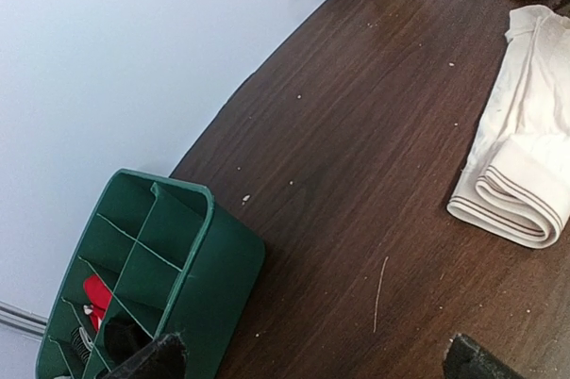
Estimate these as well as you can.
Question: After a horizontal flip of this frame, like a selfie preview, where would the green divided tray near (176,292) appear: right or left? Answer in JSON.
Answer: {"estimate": "right"}

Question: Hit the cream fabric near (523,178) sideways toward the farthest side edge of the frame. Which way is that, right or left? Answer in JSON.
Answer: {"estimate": "left"}

